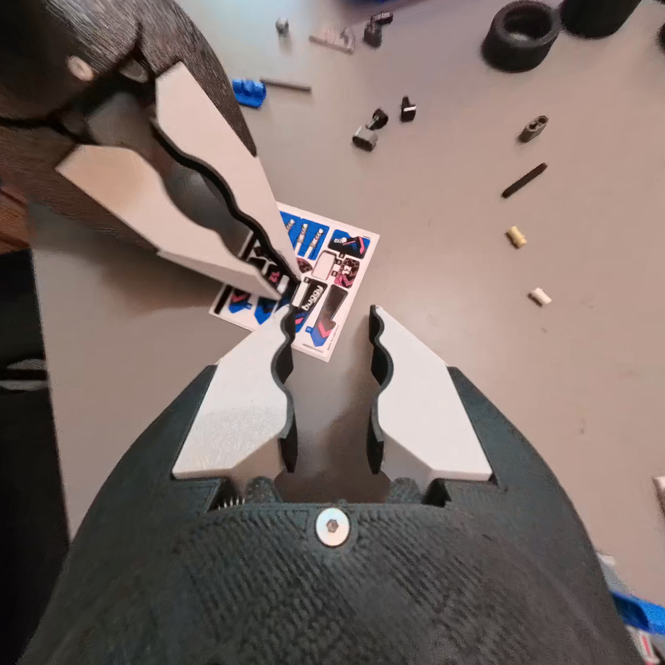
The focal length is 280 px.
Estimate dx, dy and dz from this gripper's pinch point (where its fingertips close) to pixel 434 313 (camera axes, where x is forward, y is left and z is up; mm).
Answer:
(9, -59, -3)

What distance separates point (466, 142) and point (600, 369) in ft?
0.519

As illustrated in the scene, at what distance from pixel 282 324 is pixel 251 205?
0.065 m

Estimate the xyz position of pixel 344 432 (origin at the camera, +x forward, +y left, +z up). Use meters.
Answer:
(0.151, -0.006, -0.054)

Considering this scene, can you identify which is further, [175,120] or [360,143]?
[360,143]

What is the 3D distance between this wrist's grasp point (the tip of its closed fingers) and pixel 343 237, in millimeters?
52

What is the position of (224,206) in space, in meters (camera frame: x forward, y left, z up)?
(0.186, 0.072, 0.084)

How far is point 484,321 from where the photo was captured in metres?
0.158

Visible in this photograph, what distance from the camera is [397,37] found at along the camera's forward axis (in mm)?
206

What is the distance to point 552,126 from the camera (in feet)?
0.593

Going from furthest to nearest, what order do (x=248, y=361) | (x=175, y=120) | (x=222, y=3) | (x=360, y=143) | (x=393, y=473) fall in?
(x=222, y=3) > (x=360, y=143) > (x=175, y=120) > (x=248, y=361) > (x=393, y=473)

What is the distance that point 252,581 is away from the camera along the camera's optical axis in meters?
0.043

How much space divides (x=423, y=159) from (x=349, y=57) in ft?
0.339

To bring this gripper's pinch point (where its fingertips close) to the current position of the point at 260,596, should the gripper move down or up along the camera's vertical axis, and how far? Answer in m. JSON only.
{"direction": "down", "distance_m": 0.054}

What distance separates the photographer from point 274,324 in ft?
0.371

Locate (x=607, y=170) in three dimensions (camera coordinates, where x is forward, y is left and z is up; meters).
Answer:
(0.171, -0.169, 0.100)

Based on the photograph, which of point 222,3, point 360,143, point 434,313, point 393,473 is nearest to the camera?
point 393,473

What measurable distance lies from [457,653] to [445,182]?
20.6cm

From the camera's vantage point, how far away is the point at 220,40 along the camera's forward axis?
8.60 inches

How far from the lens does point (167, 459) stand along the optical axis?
64 mm

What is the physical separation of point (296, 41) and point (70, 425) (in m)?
0.308

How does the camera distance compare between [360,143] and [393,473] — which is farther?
[360,143]

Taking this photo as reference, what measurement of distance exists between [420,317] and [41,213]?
26.7 centimetres

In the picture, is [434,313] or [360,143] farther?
[360,143]

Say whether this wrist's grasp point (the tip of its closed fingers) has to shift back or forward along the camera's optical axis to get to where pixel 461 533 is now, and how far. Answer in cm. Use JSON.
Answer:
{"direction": "back", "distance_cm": 10.4}

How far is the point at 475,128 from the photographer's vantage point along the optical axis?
7.28 inches

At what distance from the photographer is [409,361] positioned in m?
0.094
